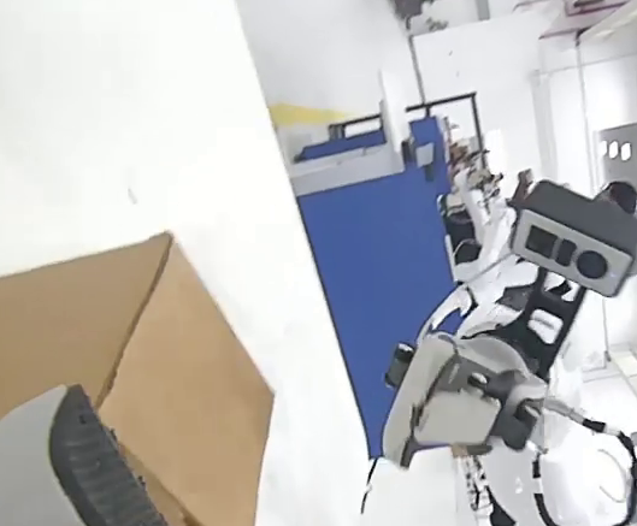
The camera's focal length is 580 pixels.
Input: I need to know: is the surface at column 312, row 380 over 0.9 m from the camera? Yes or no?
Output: no
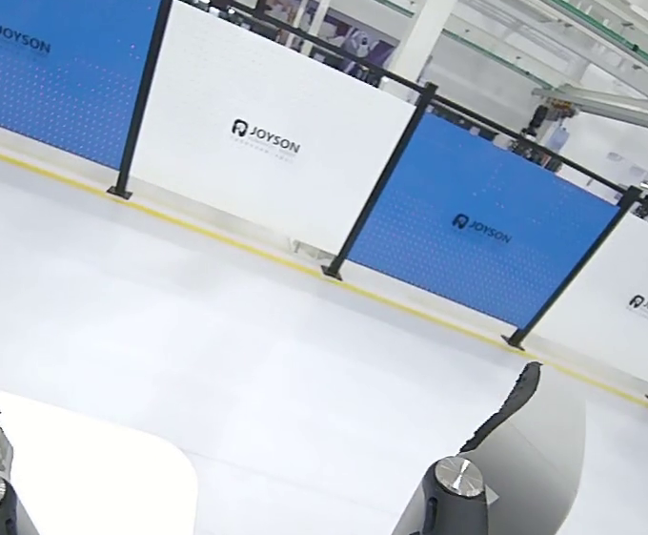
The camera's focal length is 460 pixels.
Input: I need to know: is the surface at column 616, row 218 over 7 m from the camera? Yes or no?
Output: no
